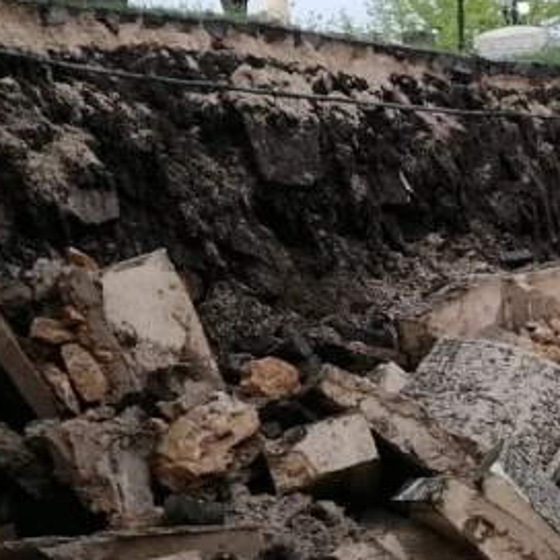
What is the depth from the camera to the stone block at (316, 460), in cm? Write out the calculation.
Edge pixels: (265, 454), (380, 454)
Real span parallel to the image plane: about 36.3 cm
Span in the image = 380 - 265 = 115 px
Focal length: about 1380 px
Distance from the camera = focal length * real span / span in the image = 1380 * 36.3 / 115 = 435.6 cm
